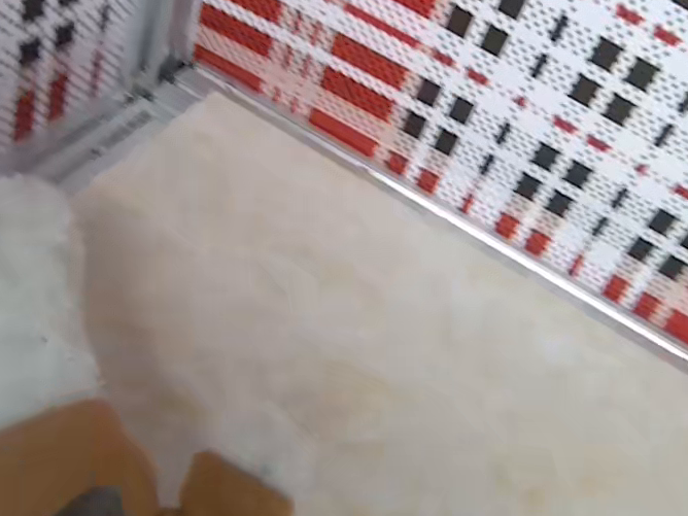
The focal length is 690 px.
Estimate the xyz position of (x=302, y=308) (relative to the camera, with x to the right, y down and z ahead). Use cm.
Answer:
(-2.3, 2.8, 47.6)

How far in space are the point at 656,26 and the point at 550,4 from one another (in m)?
0.078

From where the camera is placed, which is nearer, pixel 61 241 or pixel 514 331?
pixel 61 241

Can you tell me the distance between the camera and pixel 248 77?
626 mm

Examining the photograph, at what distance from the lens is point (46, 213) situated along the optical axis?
1.058 ft

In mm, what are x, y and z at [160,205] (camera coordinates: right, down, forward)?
(-119, -36, 494)

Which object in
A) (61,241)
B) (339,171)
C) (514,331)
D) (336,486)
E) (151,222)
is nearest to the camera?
(61,241)

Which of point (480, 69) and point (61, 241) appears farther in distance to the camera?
point (480, 69)

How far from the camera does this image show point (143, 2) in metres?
0.578

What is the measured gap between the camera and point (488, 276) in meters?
0.549

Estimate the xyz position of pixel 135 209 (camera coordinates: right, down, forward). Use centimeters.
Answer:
(-13.2, -3.3, 48.7)

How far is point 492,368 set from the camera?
1.606 feet

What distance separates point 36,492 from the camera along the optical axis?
0.870ft

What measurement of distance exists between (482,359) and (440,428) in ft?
0.217

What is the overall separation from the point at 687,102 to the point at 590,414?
0.225 meters

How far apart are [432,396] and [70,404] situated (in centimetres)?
23.3

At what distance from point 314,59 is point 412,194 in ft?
0.448

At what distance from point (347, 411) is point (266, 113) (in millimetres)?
272

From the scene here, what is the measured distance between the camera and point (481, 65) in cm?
53.0

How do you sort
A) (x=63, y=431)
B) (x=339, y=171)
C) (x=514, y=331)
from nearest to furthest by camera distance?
(x=63, y=431)
(x=514, y=331)
(x=339, y=171)

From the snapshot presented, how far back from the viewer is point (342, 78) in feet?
1.936

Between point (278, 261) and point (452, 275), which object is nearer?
point (278, 261)

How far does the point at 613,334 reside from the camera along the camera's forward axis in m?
0.551
